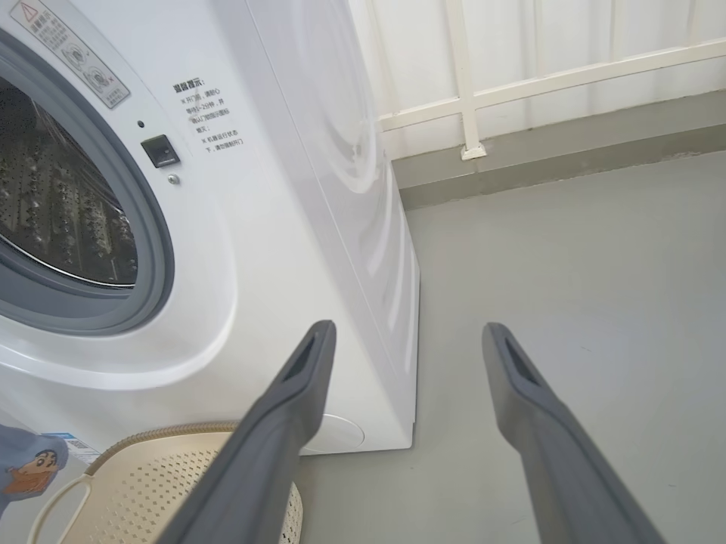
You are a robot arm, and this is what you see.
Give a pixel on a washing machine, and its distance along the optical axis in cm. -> [277, 249], 31.5 cm
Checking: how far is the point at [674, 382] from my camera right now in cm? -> 45.1
